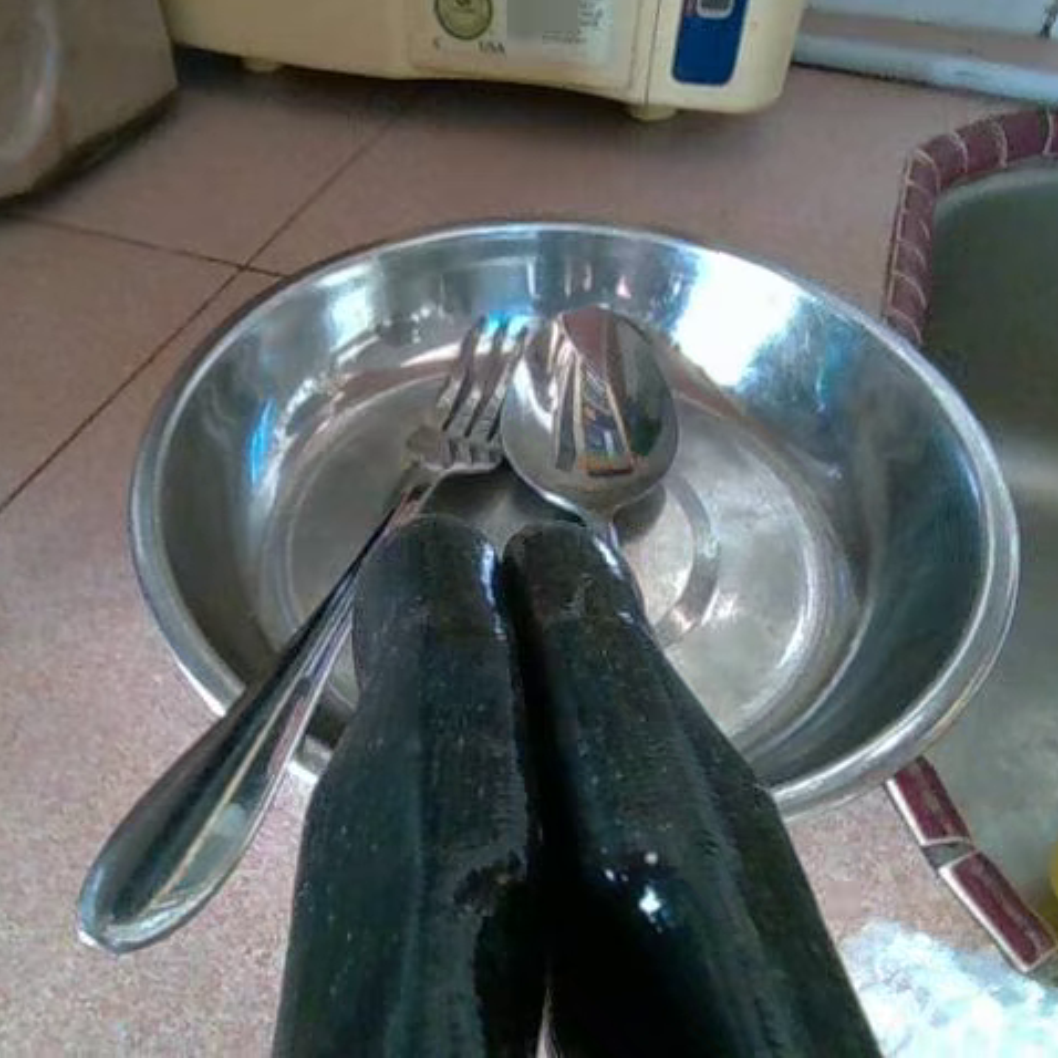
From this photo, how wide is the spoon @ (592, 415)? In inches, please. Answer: Roughly 1.6 in.
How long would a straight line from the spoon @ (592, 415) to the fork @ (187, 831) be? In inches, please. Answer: Roughly 4.8 in.
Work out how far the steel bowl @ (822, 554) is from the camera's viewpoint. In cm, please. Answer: Roughly 18.6 cm.
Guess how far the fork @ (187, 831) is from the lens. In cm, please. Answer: Roughly 11.5 cm.
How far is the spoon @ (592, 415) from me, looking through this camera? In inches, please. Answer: Roughly 7.7 in.
